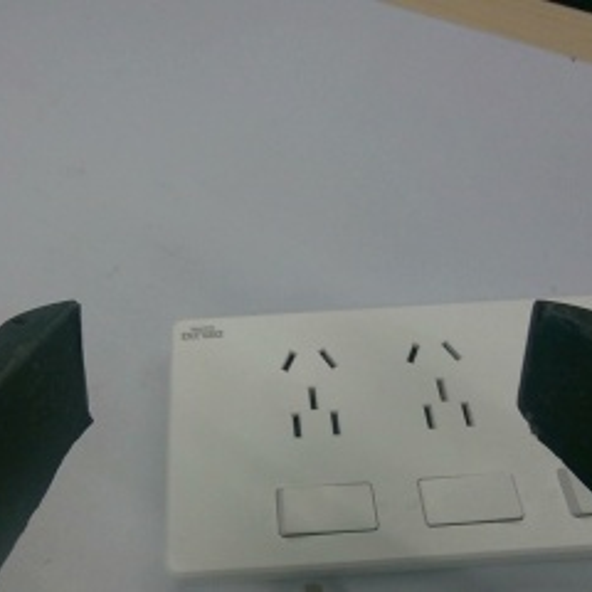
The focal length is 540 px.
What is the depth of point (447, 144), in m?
0.281
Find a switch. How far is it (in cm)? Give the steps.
Pixel: (326, 509)
Edge pixels: (277, 512), (373, 506)
Size in pixels = √((373 - 277)² + (512 - 506)²) = 96 px
Physical size ≈ 2.9 cm
Depth = focal length × physical size / size in pixels = 540 × 2.9 / 96 = 16.3 cm
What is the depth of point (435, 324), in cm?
19.5
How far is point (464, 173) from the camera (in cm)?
26.9
